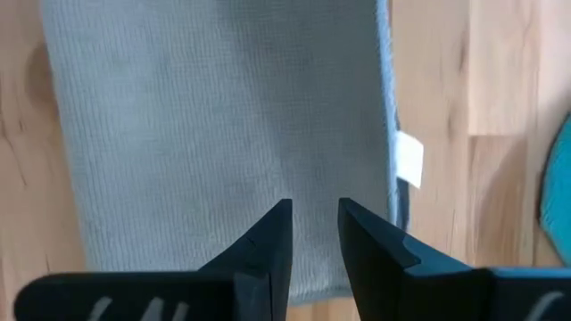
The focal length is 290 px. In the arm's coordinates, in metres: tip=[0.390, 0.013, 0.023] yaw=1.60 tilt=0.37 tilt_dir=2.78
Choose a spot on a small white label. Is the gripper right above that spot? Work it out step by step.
Small white label: pixel (409, 159)
Going straight down, the gripper lands at: (304, 200)
Offset right in the picture: about 0.056 m
Offset up in the picture: about 0.019 m
Picture right, in the arm's axes = (cos(yaw), sin(yaw)) = (cos(1.60), sin(1.60)) = (-0.029, 1.000)
Picture up, in the arm's axes = (-sin(yaw), cos(yaw)) = (-1.000, -0.029)
Move = offset right * picture right + offset up * picture up = 0.056 * (-0.029, 1.000) + 0.019 * (-1.000, -0.029) = (-0.021, 0.055) m
Goal = tip + move = (0.390, 0.013) + (-0.021, 0.055) = (0.369, 0.068) m
Length of the move = sqrt((-0.021)^2 + 0.055^2) = 0.059 m
Lined up (within 0.02 m)? 0.059 >= 0.02, so no
